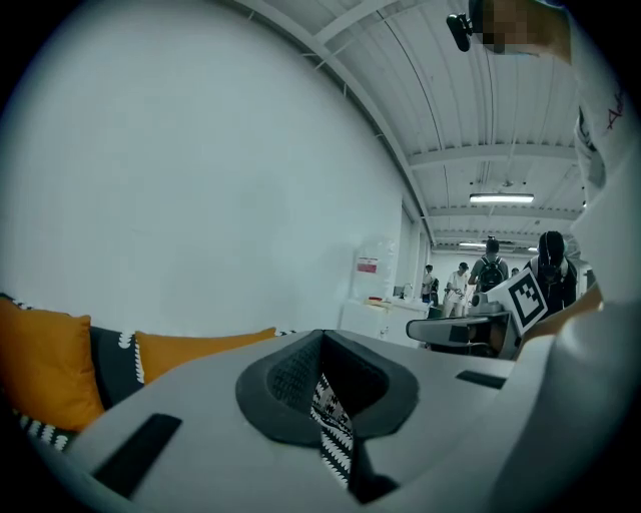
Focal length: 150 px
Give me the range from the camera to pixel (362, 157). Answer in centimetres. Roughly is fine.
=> 127
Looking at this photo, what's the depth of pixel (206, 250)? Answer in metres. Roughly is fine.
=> 0.50
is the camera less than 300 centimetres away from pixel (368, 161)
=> yes
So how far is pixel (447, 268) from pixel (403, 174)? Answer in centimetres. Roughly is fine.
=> 372
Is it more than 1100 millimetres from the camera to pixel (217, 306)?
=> no
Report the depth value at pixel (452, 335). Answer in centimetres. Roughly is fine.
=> 16
